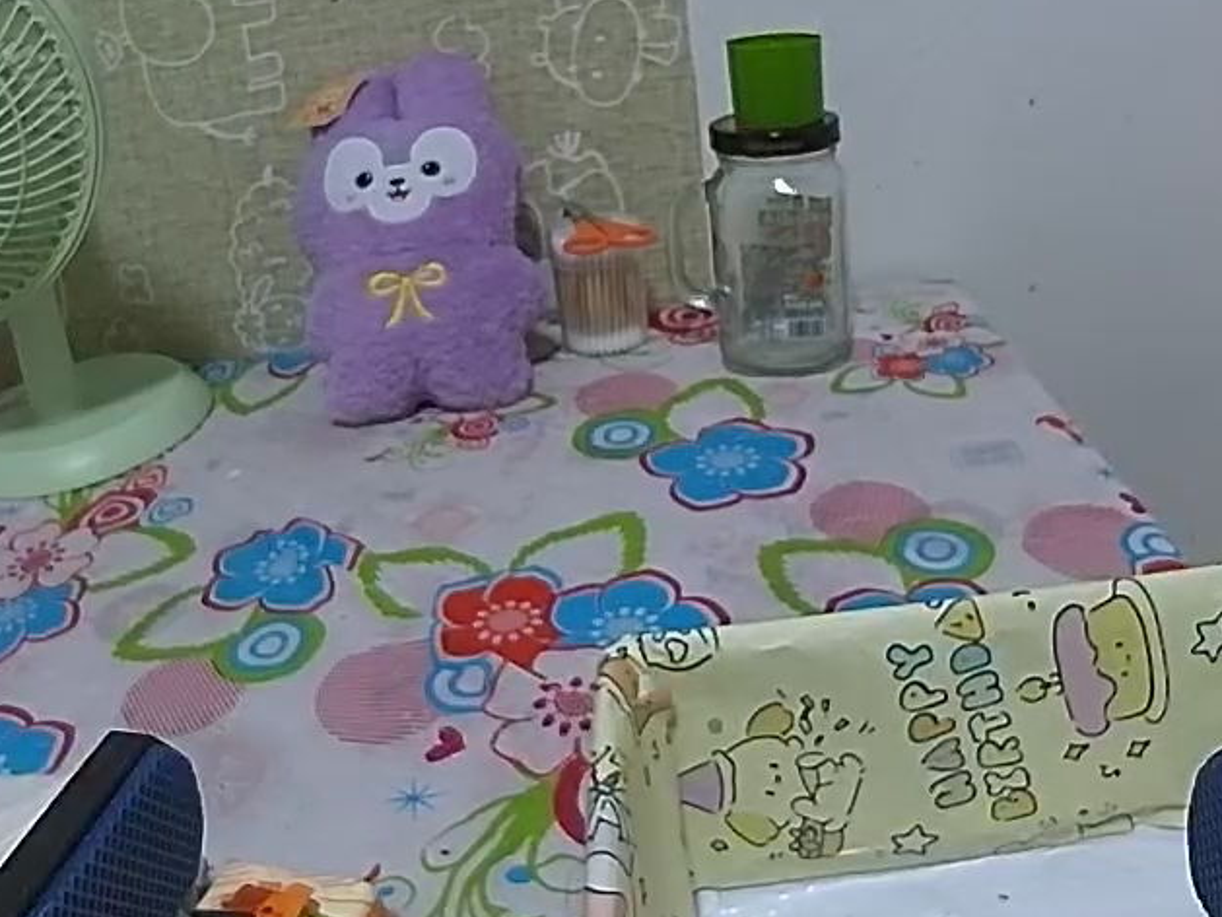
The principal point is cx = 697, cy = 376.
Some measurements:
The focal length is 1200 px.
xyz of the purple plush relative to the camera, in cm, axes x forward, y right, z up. (65.0, -16.0, 11.0)
